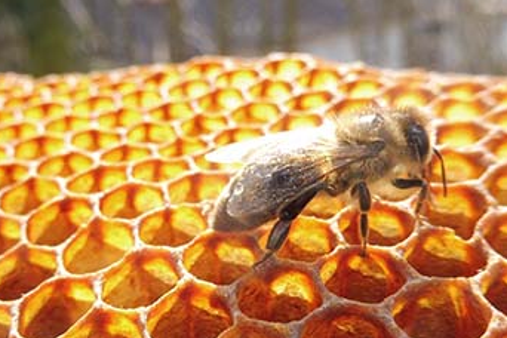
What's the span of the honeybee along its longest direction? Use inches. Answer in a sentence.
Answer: It measures roughly 0.5 inches.
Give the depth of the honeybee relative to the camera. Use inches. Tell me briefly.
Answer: 2.3 inches or so.
